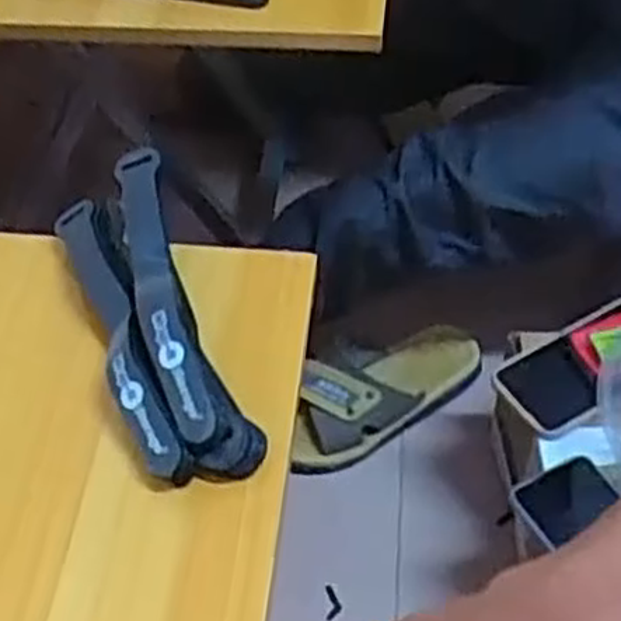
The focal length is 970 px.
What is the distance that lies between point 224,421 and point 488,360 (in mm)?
700

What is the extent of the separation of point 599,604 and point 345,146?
114.9cm

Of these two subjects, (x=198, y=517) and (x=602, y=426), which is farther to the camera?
(x=602, y=426)

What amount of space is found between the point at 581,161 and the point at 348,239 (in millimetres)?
214

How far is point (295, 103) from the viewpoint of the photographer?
1271 mm

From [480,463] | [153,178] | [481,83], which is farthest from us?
[481,83]

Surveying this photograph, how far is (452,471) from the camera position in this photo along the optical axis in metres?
1.05

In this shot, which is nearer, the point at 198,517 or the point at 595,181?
the point at 198,517

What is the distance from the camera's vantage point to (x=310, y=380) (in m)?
1.02

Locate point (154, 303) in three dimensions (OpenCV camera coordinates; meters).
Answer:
(-0.077, -0.003, 0.473)

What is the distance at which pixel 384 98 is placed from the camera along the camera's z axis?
1.27m

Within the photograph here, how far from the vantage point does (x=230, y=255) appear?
559mm

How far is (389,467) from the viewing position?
40.88 inches

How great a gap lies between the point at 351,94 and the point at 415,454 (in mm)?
482

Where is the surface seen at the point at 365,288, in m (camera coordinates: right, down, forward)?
(0.052, -0.022, 0.956)

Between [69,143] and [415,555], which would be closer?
[415,555]

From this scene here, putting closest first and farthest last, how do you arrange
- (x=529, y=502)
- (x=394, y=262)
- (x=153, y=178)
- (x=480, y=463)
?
1. (x=153, y=178)
2. (x=529, y=502)
3. (x=394, y=262)
4. (x=480, y=463)

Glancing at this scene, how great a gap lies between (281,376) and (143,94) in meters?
0.85

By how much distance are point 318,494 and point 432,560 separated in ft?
0.42

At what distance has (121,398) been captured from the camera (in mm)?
470

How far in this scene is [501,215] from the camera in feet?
3.00

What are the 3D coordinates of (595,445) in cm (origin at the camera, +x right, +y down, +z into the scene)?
(23.7, 11.3, 85.8)

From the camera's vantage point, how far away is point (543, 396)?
871mm
